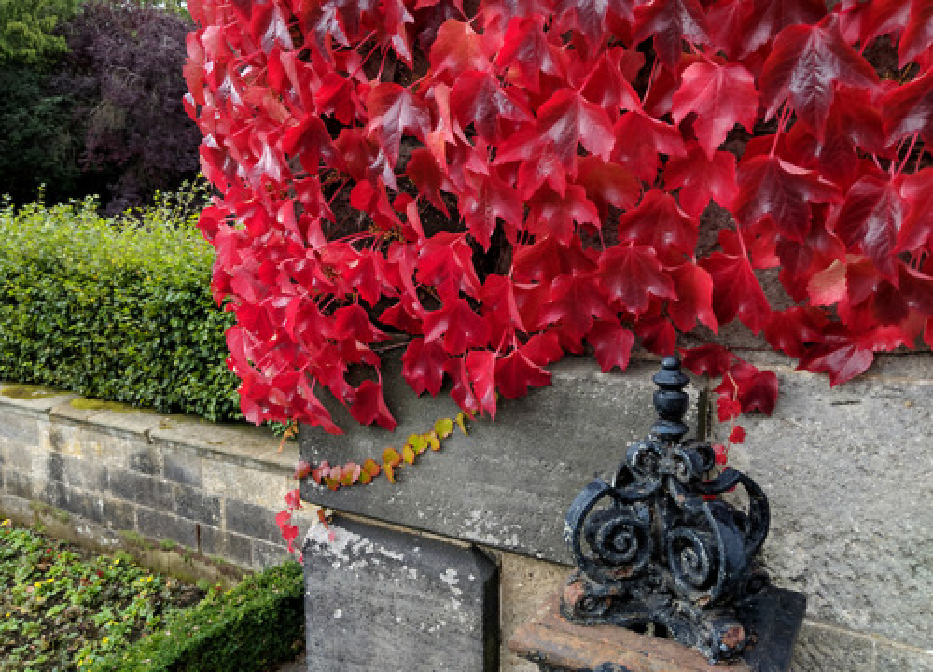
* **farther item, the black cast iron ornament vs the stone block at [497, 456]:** The stone block
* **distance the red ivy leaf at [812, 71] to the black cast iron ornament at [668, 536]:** 52 centimeters
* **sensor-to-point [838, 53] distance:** 95 centimeters
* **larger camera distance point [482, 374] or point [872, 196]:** Point [482, 374]
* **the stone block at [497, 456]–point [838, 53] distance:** 72 centimeters
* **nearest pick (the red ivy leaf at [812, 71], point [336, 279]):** The red ivy leaf at [812, 71]
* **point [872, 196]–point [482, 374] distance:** 54 centimeters
